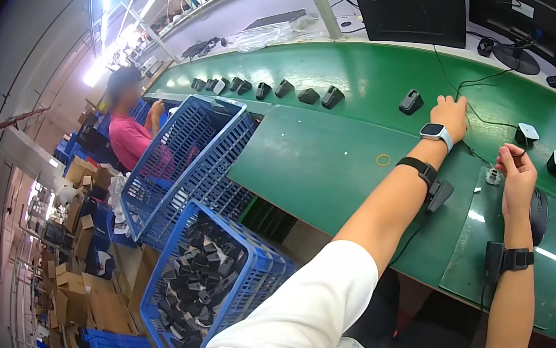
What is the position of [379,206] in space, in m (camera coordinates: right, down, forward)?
(0.141, 0.046, 0.300)

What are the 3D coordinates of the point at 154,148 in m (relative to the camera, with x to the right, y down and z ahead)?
(-0.657, -0.140, 1.087)

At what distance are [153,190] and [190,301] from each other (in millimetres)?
736

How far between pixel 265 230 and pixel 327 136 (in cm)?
74.6

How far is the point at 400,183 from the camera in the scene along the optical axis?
12.34 inches

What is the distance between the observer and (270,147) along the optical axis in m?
0.70

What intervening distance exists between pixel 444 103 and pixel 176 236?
0.96 meters

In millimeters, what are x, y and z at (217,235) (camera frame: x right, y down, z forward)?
(-211, 205, 757)

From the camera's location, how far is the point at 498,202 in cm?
30.0

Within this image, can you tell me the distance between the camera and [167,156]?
116.3 centimetres

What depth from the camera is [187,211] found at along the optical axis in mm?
838

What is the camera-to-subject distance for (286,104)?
77.1cm

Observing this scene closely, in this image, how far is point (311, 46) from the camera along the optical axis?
1007 millimetres

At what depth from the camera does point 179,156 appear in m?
1.22

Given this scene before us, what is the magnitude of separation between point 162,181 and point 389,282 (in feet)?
4.04

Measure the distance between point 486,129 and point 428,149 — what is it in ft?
0.80

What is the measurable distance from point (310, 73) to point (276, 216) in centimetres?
75.1

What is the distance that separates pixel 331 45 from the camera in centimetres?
90.4
